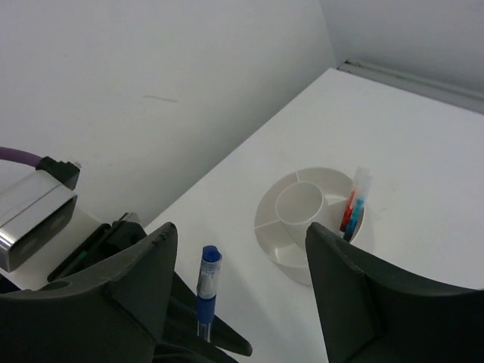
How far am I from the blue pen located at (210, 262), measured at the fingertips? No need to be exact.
about 2cm
